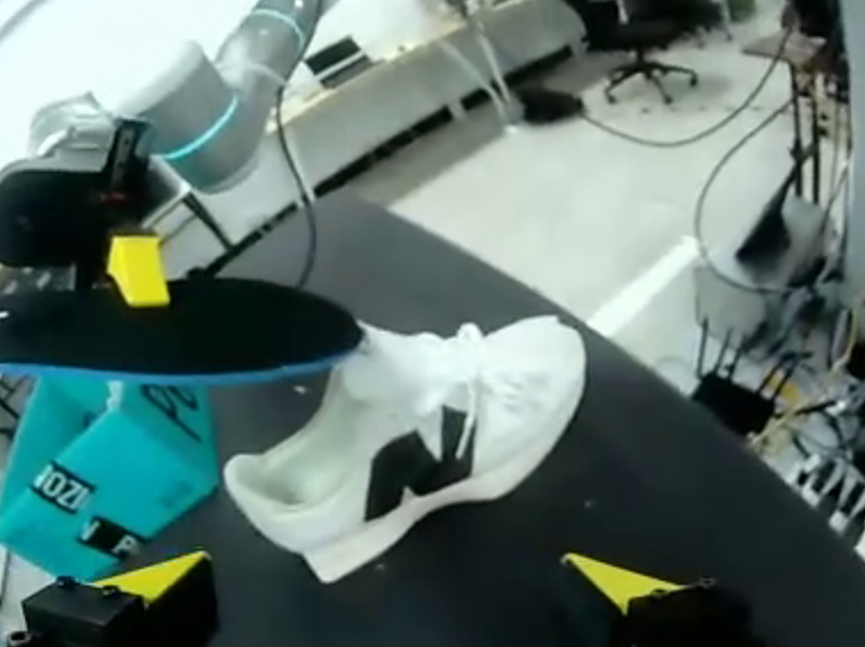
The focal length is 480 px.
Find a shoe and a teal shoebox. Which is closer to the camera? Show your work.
Shoe: pixel (429, 424), depth ≈ 32.8 cm
Teal shoebox: pixel (115, 458), depth ≈ 44.0 cm
Comparison: 32.8 < 44.0
Closer: shoe
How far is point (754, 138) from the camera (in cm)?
160.9
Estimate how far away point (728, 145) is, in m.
1.66
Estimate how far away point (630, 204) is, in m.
1.73
